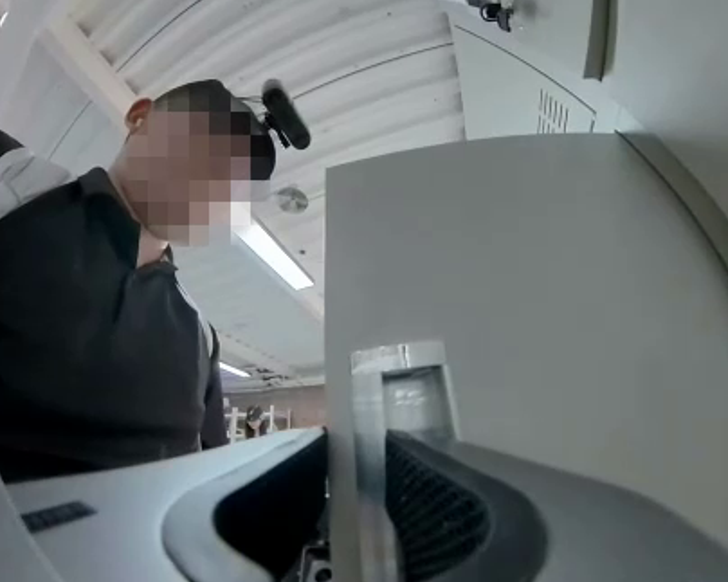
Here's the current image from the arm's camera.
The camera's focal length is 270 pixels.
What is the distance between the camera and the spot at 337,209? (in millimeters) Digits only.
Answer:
138
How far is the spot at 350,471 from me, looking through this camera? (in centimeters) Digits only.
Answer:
10.4
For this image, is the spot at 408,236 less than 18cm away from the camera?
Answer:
yes
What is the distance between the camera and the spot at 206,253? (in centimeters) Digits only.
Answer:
221.0
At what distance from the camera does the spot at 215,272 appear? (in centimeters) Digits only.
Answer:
244.0
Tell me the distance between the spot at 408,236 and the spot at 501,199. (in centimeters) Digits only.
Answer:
5.0
